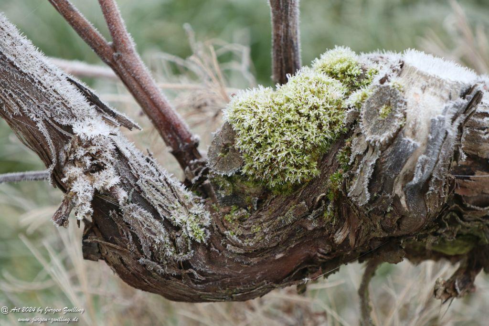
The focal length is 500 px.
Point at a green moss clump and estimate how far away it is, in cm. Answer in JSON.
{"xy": [296, 119], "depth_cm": 24.5}
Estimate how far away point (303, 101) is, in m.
0.25
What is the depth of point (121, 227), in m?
0.25
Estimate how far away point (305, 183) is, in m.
0.25
